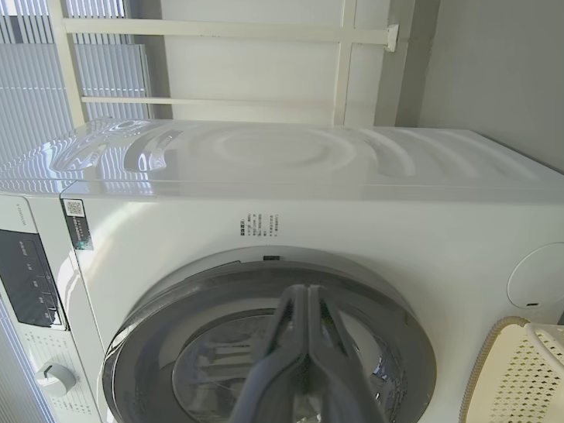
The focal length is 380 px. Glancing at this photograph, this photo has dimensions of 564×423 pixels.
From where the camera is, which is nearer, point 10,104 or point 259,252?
point 259,252

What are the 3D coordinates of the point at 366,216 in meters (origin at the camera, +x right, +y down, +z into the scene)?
(0.093, 0.006, 0.417)

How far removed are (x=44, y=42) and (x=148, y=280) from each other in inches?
32.53

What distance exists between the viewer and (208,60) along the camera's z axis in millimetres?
1084

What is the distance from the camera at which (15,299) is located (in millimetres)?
462

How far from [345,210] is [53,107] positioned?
91.4 cm

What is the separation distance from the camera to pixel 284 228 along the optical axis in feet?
1.381

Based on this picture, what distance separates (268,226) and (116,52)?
83.4 centimetres

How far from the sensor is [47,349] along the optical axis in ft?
1.600

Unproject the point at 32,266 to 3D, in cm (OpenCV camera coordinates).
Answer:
(-28.4, 6.3, 44.0)

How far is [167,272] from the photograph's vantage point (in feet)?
1.425

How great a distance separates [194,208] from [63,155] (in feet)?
0.699

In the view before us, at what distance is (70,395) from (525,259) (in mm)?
614

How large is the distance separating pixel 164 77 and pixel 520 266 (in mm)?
985

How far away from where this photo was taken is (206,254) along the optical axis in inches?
16.75

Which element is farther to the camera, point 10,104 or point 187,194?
point 10,104

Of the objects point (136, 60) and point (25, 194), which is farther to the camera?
point (136, 60)

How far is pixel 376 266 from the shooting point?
0.440 metres

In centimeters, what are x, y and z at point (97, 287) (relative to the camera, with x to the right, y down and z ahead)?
(-21.7, 8.9, 45.4)

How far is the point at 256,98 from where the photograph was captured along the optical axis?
112.1cm

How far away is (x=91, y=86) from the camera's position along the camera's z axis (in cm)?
102.5
